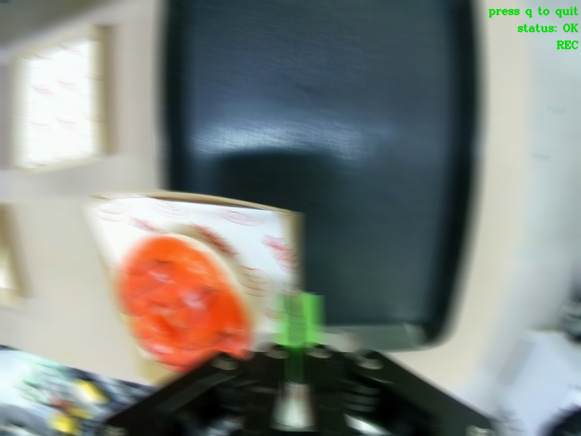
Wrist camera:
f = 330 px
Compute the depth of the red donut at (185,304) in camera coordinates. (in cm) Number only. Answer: 14.4
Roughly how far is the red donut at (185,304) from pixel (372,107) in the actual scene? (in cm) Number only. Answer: 23.0
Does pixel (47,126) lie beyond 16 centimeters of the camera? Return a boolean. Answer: true
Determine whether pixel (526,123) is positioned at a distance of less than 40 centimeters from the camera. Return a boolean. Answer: true
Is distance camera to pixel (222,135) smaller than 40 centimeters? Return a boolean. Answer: true
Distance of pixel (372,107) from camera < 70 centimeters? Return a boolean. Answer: true
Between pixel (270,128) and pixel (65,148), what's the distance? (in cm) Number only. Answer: 23.4
